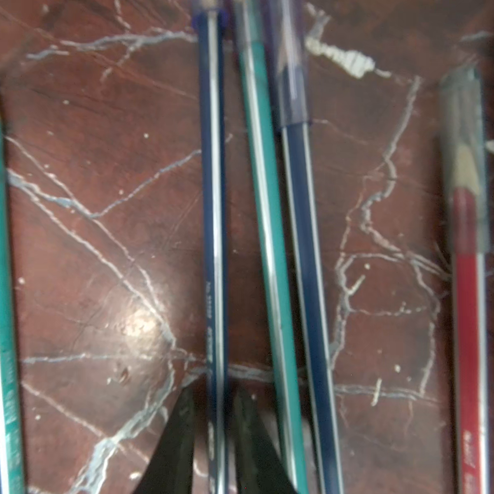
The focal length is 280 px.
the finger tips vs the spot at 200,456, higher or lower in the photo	Higher.
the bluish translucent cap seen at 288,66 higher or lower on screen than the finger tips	Higher.
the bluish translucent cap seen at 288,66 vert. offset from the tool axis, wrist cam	9 cm up.
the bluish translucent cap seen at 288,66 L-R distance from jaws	2 cm to the right.
